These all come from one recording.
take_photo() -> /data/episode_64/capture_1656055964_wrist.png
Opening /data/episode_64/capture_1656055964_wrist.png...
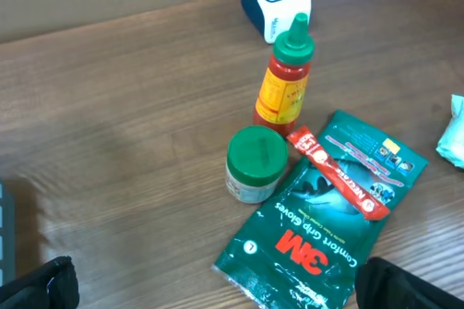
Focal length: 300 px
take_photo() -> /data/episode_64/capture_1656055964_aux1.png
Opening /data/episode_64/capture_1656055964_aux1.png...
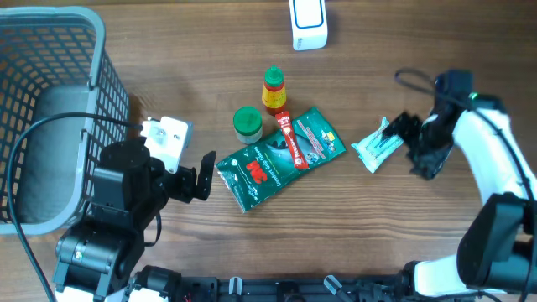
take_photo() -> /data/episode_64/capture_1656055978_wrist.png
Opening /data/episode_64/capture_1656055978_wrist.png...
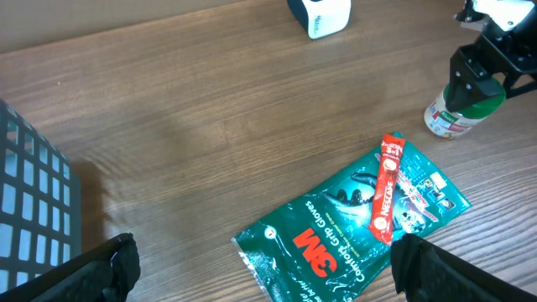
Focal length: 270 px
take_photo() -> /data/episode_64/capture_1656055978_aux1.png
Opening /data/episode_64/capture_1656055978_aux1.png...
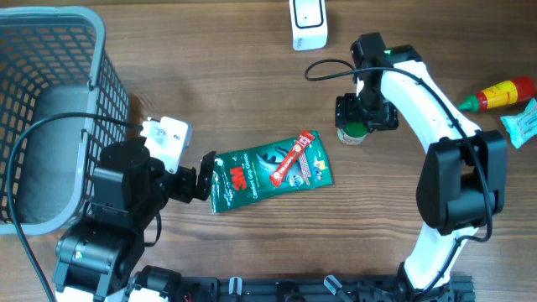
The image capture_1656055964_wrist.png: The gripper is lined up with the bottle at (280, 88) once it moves 7 cm to the right and 0 cm up.
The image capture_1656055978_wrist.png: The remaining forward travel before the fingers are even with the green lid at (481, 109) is 26 cm.
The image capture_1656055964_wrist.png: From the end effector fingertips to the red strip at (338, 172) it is 33 cm.
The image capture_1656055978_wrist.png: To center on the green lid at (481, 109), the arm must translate right.
